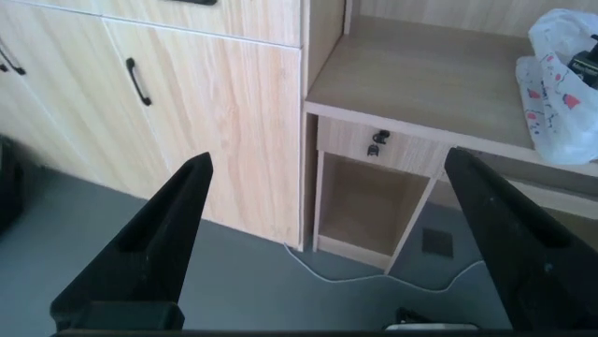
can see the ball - 0
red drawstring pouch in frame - 0
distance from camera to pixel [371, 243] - 95.6 centimetres
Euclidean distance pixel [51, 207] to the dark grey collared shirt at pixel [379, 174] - dark grey collared shirt not found
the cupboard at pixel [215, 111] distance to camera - 67.4 centimetres
